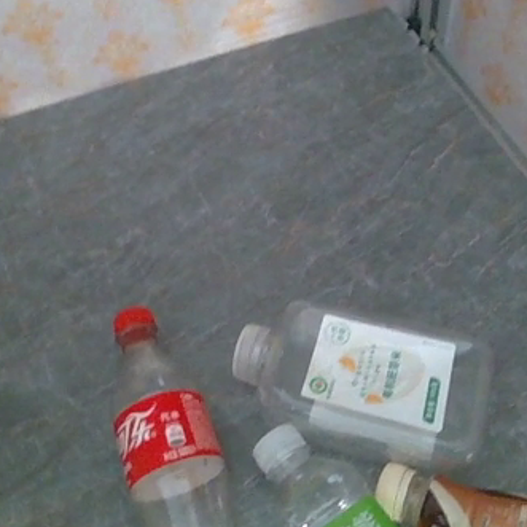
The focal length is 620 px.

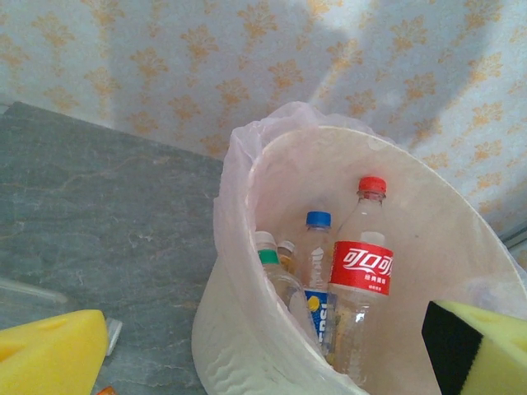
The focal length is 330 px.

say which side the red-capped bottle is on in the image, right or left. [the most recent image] right
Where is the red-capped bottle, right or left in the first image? left
